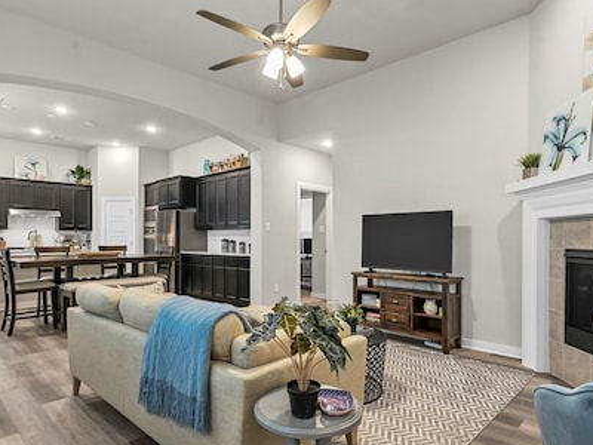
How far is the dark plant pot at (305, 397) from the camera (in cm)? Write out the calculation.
Endpoints: (311, 380), (311, 418)
Physical span ≈ 14.0 cm
Apparent span = 418 - 380 = 38 px
Focal length ≈ 390 px
Distance = focal length × physical span / apparent span = 390 × 14.0 / 38 = 143.7 cm
